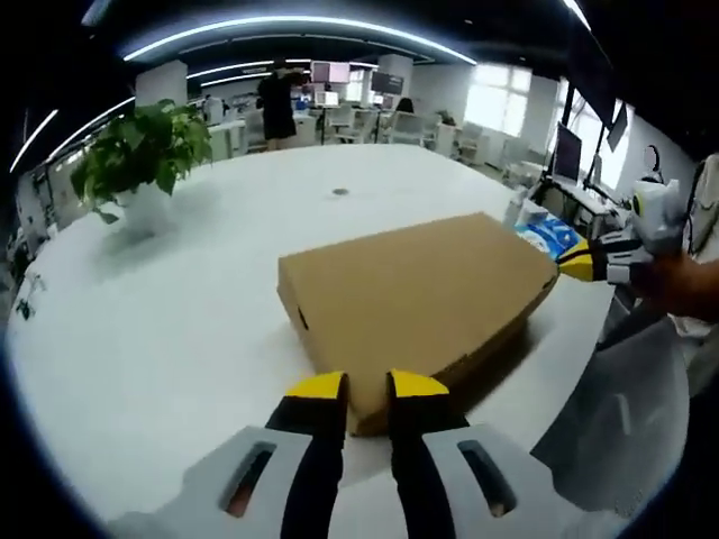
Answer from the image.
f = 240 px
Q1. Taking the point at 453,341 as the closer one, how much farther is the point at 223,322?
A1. Subtracting the depth of the point at 453,341 from that of the point at 223,322 gives 9.7cm.

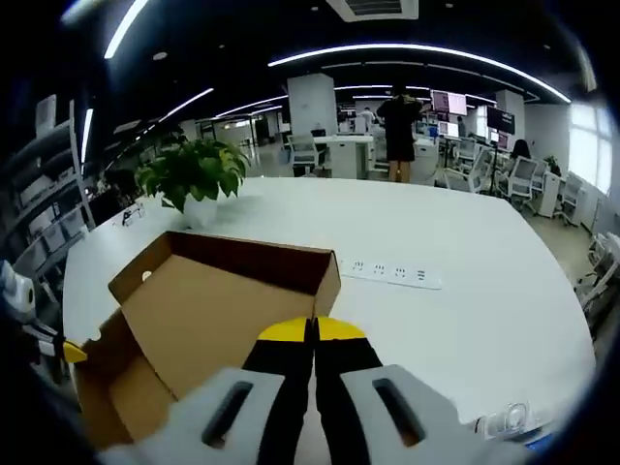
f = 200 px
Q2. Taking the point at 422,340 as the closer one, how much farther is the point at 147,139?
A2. Subtracting the depth of the point at 422,340 from that of the point at 147,139 gives 416.1cm.

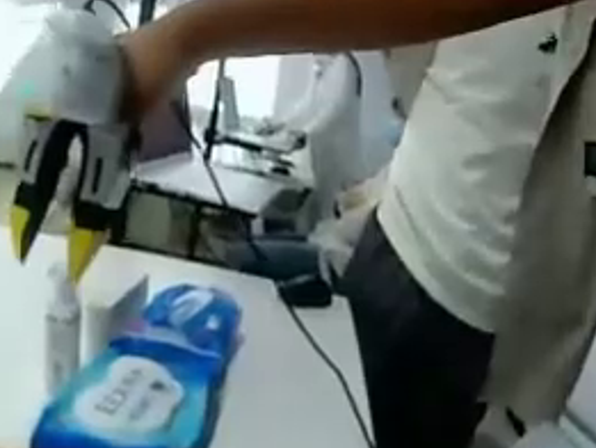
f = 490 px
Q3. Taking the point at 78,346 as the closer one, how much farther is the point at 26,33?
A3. Subtracting the depth of the point at 78,346 from that of the point at 26,33 gives 390.9cm.

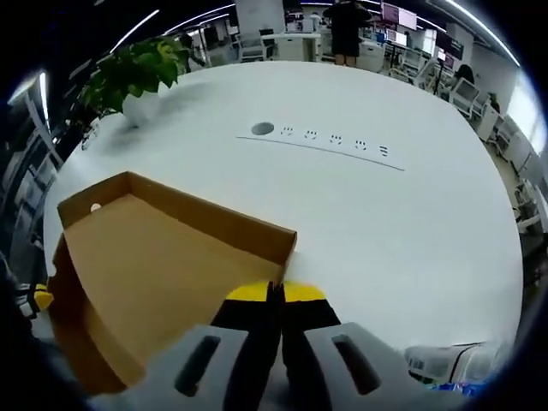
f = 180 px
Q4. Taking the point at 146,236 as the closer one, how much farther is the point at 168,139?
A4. Subtracting the depth of the point at 146,236 from that of the point at 168,139 gives 16.6cm.

